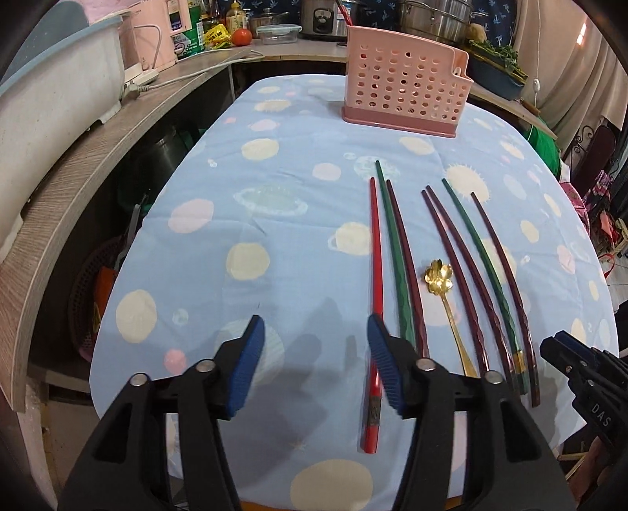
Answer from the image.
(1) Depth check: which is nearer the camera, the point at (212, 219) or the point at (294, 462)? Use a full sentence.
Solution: Checking the point at (212, 219) against the point at (294, 462), the one with less depth is the point at (294, 462).
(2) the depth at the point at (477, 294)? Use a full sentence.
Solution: In camera coordinates, the point at (477, 294) has a depth of 17.0cm.
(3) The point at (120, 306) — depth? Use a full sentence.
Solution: Relative to the camera, the point at (120, 306) sits at a depth of 15.6cm.
